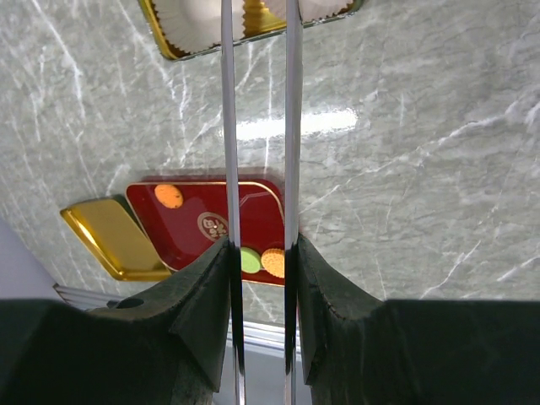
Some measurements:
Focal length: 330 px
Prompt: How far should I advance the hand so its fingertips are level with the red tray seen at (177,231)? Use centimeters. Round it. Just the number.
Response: 20

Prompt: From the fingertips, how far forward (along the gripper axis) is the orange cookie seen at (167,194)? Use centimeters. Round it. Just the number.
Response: 21

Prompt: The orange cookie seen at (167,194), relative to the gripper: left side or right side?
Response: left

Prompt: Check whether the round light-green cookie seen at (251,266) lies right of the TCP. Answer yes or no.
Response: no

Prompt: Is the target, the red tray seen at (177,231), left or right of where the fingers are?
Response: left

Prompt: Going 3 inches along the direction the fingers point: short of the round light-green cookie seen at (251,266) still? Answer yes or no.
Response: yes

